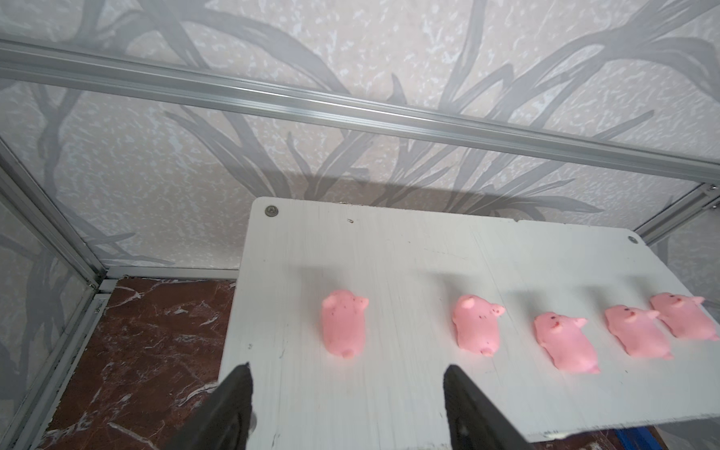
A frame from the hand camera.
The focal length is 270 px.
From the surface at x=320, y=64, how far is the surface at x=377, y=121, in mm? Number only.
96
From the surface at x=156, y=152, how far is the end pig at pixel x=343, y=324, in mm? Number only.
386
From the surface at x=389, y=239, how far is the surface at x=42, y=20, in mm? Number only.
408
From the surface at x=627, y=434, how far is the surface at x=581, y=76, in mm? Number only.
648
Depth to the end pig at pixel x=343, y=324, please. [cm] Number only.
18
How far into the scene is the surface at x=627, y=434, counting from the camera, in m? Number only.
0.56
